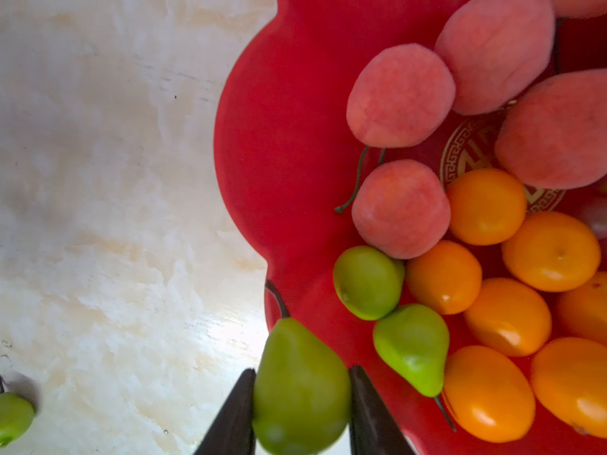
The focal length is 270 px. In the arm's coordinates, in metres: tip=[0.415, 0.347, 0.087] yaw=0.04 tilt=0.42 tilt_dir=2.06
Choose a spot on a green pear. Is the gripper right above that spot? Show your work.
Green pear: at (299, 414)
Where the gripper would land: (301, 382)
Gap right in the image ≈ 0.003 m
Gap up in the image ≈ 0.004 m
Image right, in the arm's axes = (cos(yaw), sin(yaw)) = (cos(0.04), sin(0.04)) = (0.999, 0.040)
Image up, in the arm's axes = (-sin(yaw), cos(yaw)) = (-0.040, 0.999)
Move = gap right · image right + gap up · image up = 0.003 · (0.999, 0.040) + 0.004 · (-0.040, 0.999) = (0.003, 0.004) m
Target = tip + move = (0.415, 0.347) + (0.003, 0.004) = (0.418, 0.351) m
Length of the move = √(0.003² + 0.004²) = 0.005 m
Lined up (within 0.02 m)? 0.005 < 0.02, so yes
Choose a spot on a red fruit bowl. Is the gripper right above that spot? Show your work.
Red fruit bowl: at (253, 124)
Where the gripper would land: (301, 382)
Gap right in the image ≈ -0.024 m
Gap up in the image ≈ 0.089 m
Image right, in the arm's axes = (cos(yaw), sin(yaw)) = (cos(0.04), sin(0.04)) = (0.999, 0.040)
Image up, in the arm's axes = (-sin(yaw), cos(yaw)) = (-0.040, 0.999)
Move = gap right · image right + gap up · image up = -0.024 · (0.999, 0.040) + 0.089 · (-0.040, 0.999) = (-0.028, 0.088) m
Target = tip + move = (0.415, 0.347) + (-0.028, 0.088) = (0.387, 0.435) m
Length of the move = √((-0.028)² + 0.088²) = 0.092 m
Lined up (within 0.02 m)? 0.092 ≥ 0.02, so no
